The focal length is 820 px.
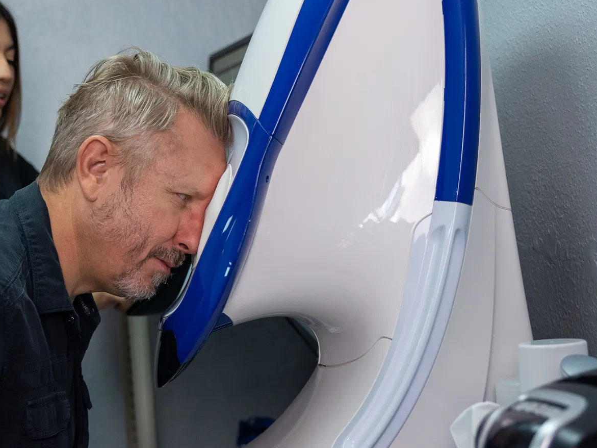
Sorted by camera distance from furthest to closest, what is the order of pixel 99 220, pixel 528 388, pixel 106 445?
1. pixel 106 445
2. pixel 99 220
3. pixel 528 388

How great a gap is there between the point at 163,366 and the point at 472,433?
0.34 m

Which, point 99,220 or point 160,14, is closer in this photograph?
point 99,220

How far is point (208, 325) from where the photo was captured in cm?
76

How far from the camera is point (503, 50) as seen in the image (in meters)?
1.07

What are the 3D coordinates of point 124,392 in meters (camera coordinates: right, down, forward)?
(-0.40, 0.39, 1.85)

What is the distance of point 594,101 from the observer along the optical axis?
874 mm

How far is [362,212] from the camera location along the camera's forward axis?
0.76 meters

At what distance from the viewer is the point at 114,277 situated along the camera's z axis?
96 centimetres

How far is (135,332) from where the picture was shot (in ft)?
5.44

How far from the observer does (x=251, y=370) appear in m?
1.95

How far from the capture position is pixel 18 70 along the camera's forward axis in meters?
1.67

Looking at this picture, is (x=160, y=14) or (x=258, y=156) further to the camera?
(x=160, y=14)

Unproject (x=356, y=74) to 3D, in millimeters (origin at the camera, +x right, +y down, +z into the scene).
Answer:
(52, -136, 756)

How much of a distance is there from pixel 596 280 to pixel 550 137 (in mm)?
180

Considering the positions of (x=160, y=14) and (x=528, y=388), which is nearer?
(x=528, y=388)

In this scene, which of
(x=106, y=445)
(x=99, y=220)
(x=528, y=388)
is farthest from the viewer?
(x=106, y=445)

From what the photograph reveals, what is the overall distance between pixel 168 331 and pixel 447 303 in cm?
27

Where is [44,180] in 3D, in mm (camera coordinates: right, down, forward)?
(-312, -53, 981)

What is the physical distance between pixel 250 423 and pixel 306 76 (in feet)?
3.58

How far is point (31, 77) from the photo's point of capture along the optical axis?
5.99 ft

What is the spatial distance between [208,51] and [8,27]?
475mm

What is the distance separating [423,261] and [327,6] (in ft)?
0.80
